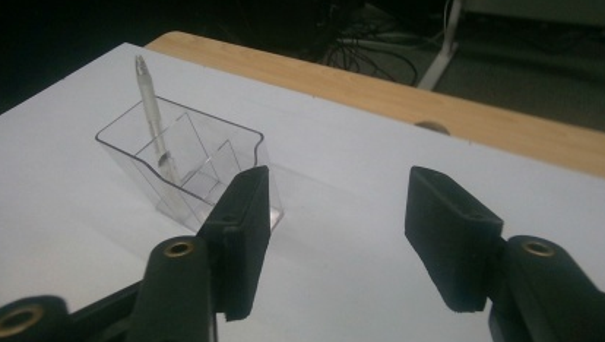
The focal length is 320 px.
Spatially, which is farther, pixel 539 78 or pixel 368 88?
pixel 539 78

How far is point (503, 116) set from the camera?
1.283 ft

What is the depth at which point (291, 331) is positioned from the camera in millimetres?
235

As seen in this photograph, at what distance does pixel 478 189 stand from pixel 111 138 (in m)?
0.334

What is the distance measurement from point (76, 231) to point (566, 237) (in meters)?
0.451

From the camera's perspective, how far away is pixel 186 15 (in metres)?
1.253

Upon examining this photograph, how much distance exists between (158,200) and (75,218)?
0.109 meters

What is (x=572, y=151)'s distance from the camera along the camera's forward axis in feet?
1.123

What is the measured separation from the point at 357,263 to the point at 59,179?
1.145 ft

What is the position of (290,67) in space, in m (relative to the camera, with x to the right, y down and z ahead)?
(-0.020, -0.163, 0.503)

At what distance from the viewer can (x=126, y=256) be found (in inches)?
11.47

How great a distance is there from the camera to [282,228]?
0.295 m

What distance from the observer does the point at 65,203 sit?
341mm

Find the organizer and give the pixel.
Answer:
(177, 177)

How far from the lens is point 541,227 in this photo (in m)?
0.272

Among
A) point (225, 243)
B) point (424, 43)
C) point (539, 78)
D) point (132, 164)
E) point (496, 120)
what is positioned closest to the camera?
point (225, 243)

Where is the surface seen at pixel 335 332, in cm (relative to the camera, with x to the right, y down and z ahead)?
(2.4, 11.9, 23.2)
